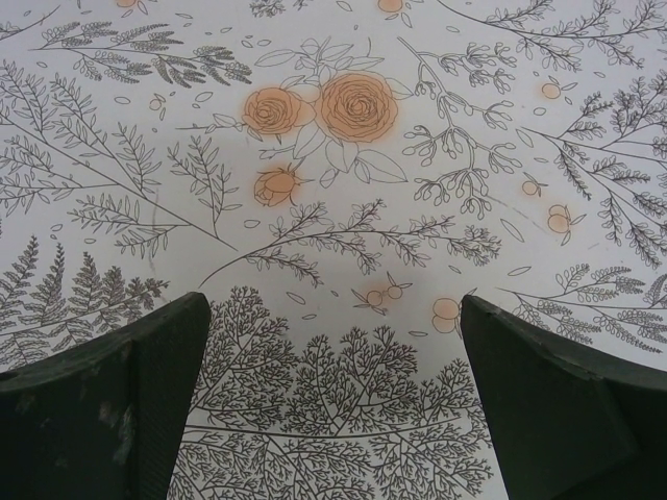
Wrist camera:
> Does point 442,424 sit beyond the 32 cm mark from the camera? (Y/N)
N.
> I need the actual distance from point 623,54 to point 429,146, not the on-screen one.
Approximately 11.6 cm.
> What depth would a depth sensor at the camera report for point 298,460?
Approximately 15.7 cm.
